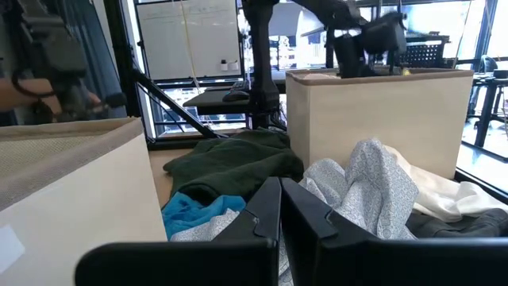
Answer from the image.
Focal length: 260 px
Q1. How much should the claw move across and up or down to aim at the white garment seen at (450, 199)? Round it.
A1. 29 centimeters right and 16 centimeters down

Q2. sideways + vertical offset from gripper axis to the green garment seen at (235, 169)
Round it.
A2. 5 centimeters left and 16 centimeters down

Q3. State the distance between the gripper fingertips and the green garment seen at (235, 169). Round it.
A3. 37 centimeters

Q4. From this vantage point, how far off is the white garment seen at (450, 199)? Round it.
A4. 40 centimeters

